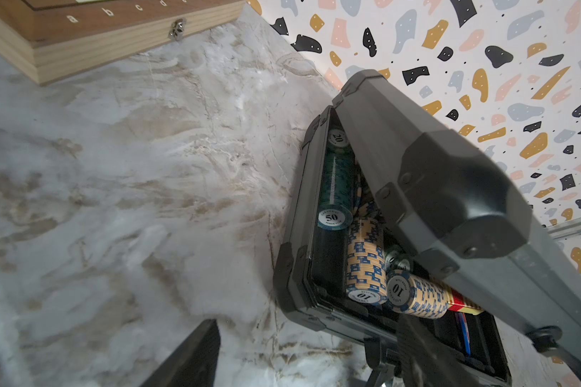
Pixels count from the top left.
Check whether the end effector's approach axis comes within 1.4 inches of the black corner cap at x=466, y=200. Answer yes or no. no
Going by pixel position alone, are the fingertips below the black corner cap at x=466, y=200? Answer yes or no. yes
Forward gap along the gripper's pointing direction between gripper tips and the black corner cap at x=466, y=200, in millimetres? 31 millimetres
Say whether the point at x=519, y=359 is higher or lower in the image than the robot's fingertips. lower
